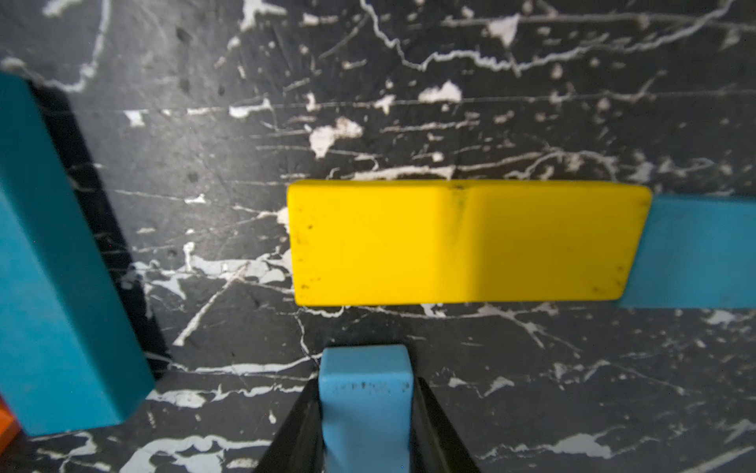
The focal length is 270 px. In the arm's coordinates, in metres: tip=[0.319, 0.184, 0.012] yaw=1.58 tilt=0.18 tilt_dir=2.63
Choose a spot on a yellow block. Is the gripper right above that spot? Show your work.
Yellow block: pixel (397, 242)
Going straight down, the gripper lands at: (370, 390)
Gap right in the picture ≈ 0.006 m
Gap up in the picture ≈ 0.056 m
Picture right, in the arm's axes = (cos(yaw), sin(yaw)) = (cos(1.58), sin(1.58)) = (-0.009, 1.000)
Picture up, in the arm's axes = (-sin(yaw), cos(yaw)) = (-1.000, -0.009)
Move = gap right * picture right + gap up * picture up = 0.006 * (-0.009, 1.000) + 0.056 * (-1.000, -0.009) = (-0.056, 0.005) m
New position = tip + move = (0.319, 0.184) + (-0.056, 0.005) = (0.263, 0.189) m
Length of the move = sqrt((-0.056)^2 + 0.005^2) = 0.056 m
Lined up (within 0.02 m)? 0.056 >= 0.02, so no
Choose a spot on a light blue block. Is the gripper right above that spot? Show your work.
Light blue block: pixel (366, 378)
Going straight down, the gripper lands at: (370, 390)
Gap right in the picture ≈ -0.002 m
Gap up in the picture ≈ 0.019 m
Picture right, in the arm's axes = (cos(yaw), sin(yaw)) = (cos(1.58), sin(1.58)) = (-0.009, 1.000)
Picture up, in the arm's axes = (-sin(yaw), cos(yaw)) = (-1.000, -0.009)
Move = gap right * picture right + gap up * picture up = -0.002 * (-0.009, 1.000) + 0.019 * (-1.000, -0.009) = (-0.019, -0.002) m
New position = tip + move = (0.319, 0.184) + (-0.019, -0.002) = (0.300, 0.182) m
Length of the move = sqrt((-0.019)^2 + (-0.002)^2) = 0.019 m
Lined up (within 0.02 m)? 0.019 < 0.02, so yes
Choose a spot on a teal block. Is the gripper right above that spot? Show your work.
Teal block: pixel (77, 380)
Going straight down, the gripper lands at: (370, 390)
Gap right in the picture ≈ -0.083 m
Gap up in the picture ≈ 0.020 m
Picture right, in the arm's axes = (cos(yaw), sin(yaw)) = (cos(1.58), sin(1.58)) = (-0.009, 1.000)
Picture up, in the arm's axes = (-sin(yaw), cos(yaw)) = (-1.000, -0.009)
Move = gap right * picture right + gap up * picture up = -0.083 * (-0.009, 1.000) + 0.020 * (-1.000, -0.009) = (-0.019, -0.083) m
New position = tip + move = (0.319, 0.184) + (-0.019, -0.083) = (0.300, 0.101) m
Length of the move = sqrt((-0.019)^2 + (-0.083)^2) = 0.085 m
Lined up (within 0.02 m)? 0.085 >= 0.02, so no
